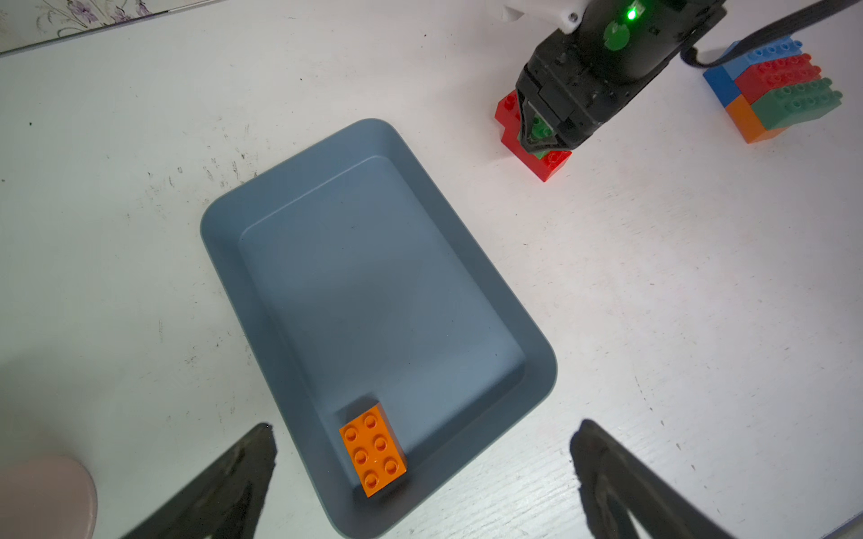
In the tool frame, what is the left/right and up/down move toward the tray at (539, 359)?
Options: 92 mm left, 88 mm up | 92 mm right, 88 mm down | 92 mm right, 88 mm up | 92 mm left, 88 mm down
92 mm right, 88 mm down
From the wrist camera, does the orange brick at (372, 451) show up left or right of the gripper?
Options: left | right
left
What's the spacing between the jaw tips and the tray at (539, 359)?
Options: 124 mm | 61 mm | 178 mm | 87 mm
178 mm
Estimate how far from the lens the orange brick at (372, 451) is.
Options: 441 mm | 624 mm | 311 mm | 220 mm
220 mm
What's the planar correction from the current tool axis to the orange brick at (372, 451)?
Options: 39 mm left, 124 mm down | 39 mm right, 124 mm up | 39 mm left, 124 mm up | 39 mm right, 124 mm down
39 mm left, 124 mm down
